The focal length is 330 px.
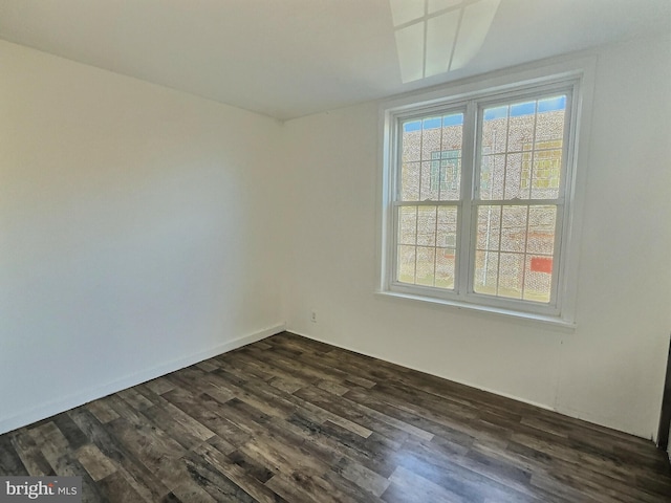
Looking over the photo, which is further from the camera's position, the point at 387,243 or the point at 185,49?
the point at 387,243

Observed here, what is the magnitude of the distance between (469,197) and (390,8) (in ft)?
5.13

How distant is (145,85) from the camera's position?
269 centimetres

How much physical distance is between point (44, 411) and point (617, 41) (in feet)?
14.7

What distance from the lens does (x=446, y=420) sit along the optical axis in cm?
232

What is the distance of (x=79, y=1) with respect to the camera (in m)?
1.70

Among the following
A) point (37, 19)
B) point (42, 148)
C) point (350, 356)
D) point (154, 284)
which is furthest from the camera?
point (350, 356)

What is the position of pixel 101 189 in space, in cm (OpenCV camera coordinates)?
(-177, -47, 252)

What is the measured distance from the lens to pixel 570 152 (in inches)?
92.5

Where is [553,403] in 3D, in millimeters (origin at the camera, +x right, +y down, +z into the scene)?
(1593, 1117, 2438)

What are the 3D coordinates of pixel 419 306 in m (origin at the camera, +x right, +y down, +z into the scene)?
(0.77, 0.50, 3.03)

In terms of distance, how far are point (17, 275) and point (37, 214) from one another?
418mm

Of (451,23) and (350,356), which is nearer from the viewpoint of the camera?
(451,23)

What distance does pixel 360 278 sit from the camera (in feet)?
11.3

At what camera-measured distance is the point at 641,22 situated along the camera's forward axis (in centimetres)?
187

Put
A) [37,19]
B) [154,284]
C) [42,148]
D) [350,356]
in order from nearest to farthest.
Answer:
[37,19] < [42,148] < [154,284] < [350,356]

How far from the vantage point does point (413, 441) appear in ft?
6.91

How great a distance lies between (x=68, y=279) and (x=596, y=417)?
151 inches

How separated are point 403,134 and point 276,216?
1686 mm

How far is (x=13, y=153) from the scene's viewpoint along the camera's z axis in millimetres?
2133

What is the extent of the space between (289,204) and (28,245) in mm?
2347

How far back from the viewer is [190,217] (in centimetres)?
308

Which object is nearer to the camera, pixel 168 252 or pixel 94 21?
pixel 94 21
